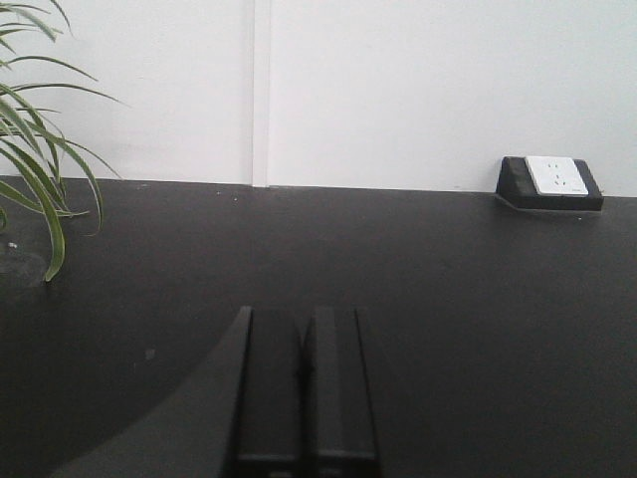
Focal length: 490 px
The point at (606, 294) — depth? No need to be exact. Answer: Close to 21 in.
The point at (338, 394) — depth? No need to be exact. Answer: Close to 3 in.
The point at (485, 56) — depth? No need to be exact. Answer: Close to 32 in.
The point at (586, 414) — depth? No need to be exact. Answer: Close to 14 in.
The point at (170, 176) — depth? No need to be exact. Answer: Close to 33 in.
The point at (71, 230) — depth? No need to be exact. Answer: Close to 25 in.
